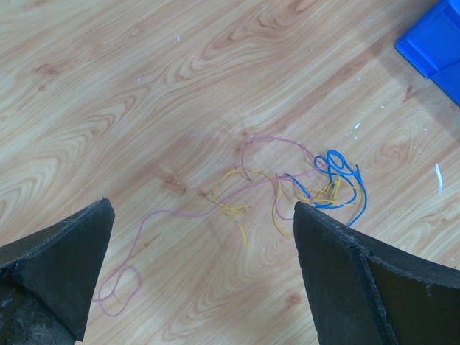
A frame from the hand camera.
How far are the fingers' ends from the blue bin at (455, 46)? around 317 mm
